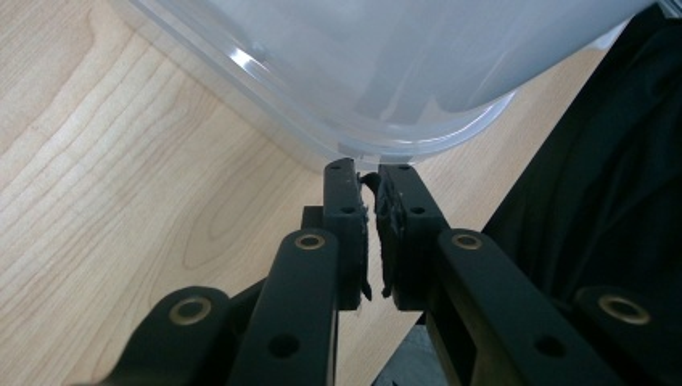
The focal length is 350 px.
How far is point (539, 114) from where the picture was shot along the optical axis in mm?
233

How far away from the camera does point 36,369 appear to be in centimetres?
18.4

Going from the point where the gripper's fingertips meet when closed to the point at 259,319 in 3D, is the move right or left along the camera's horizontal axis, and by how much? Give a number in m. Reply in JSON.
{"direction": "left", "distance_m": 0.023}

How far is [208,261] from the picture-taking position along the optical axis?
0.198 meters

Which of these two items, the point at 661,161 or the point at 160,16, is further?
the point at 661,161

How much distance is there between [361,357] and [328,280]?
169mm

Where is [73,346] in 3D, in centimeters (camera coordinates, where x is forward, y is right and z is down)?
(18.7, -14.4, 8.3)

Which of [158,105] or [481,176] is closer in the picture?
[158,105]

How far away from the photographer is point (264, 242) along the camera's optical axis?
0.666ft

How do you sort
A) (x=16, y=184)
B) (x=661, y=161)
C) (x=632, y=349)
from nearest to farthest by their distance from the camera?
1. (x=632, y=349)
2. (x=16, y=184)
3. (x=661, y=161)

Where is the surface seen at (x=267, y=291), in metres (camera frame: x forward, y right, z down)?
(0.062, -0.013, 0.018)

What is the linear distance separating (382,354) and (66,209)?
0.197 m

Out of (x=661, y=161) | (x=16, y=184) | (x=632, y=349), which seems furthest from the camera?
(x=661, y=161)

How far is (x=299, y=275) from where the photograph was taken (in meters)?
0.066

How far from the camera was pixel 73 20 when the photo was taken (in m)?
0.189

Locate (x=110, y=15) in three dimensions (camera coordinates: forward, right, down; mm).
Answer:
(192, -128, -99)

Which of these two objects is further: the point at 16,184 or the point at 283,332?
the point at 16,184

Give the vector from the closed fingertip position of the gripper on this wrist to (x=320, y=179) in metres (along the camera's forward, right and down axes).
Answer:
(0.095, -0.022, -0.016)

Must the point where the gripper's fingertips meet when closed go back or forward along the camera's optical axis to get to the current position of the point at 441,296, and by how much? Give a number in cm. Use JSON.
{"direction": "back", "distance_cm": 3.5}

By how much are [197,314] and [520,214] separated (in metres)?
0.250

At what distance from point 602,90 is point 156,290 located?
32.7 centimetres

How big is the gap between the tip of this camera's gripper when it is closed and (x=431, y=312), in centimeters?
4.0

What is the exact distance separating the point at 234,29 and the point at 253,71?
25 mm

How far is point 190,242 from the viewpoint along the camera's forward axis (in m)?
0.197

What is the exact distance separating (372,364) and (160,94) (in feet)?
0.660

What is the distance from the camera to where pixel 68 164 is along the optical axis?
18.8 centimetres

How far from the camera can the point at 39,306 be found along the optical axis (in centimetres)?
18.4
